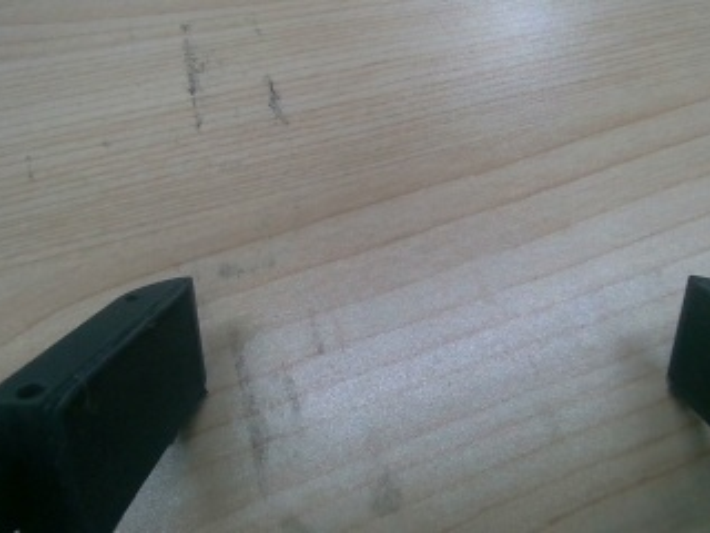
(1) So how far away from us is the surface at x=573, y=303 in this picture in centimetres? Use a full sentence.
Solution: The surface at x=573, y=303 sits 10.3cm from the camera.
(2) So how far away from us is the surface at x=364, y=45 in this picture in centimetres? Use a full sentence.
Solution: The surface at x=364, y=45 sits 14.1cm from the camera.
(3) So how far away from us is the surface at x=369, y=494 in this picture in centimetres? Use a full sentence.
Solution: The surface at x=369, y=494 sits 9.0cm from the camera.
